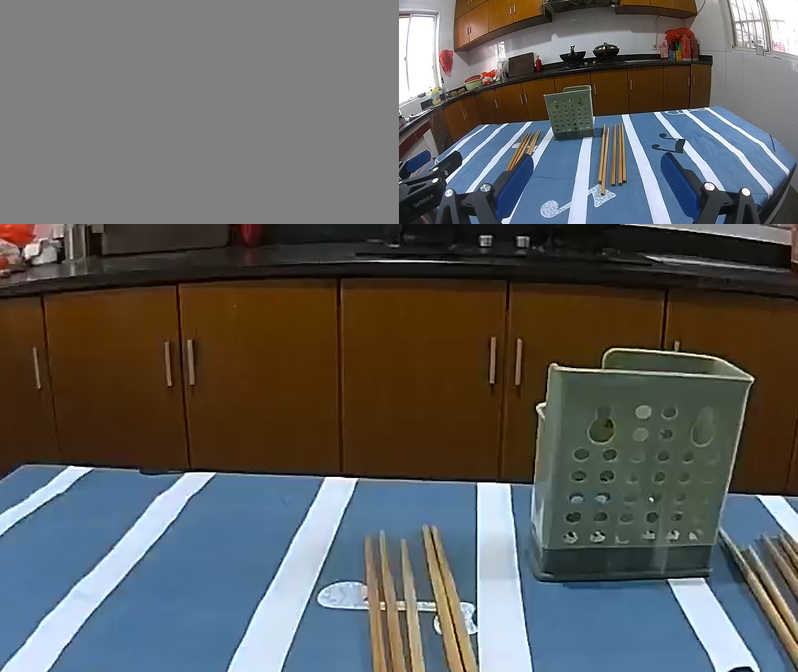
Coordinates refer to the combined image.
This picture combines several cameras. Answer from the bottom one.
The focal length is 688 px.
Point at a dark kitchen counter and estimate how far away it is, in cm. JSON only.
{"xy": [204, 274], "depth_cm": 147.1}
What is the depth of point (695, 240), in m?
1.973
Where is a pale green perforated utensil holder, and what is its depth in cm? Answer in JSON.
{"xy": [632, 473], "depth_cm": 42.2}
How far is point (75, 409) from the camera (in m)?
1.579
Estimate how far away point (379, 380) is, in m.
1.571
